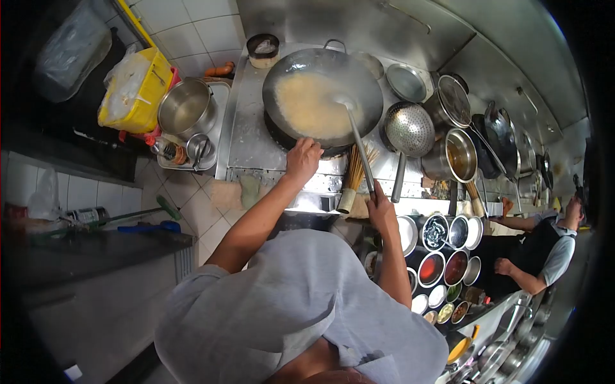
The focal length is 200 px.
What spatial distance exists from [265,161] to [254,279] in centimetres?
58.8

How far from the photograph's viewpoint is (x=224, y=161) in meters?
0.776

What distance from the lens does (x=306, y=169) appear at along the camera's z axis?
1.616 ft

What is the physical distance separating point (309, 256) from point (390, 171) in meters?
0.606

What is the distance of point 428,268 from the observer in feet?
2.026

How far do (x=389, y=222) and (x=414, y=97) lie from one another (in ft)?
2.543

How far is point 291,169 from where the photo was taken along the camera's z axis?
0.507m

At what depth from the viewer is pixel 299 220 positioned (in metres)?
1.398

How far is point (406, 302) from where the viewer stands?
372mm

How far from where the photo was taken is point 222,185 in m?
0.732

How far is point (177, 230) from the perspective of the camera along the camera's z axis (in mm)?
1387

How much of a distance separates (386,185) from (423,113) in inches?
15.04

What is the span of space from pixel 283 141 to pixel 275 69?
0.301 m

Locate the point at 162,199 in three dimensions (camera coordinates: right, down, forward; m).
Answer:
(-1.190, 0.151, 1.406)

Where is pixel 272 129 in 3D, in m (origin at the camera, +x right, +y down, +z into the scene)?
(-0.110, -0.223, 0.805)

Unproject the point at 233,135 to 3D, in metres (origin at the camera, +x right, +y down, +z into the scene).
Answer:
(-0.281, -0.199, 0.792)

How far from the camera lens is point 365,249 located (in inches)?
42.57

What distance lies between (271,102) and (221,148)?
0.976 feet
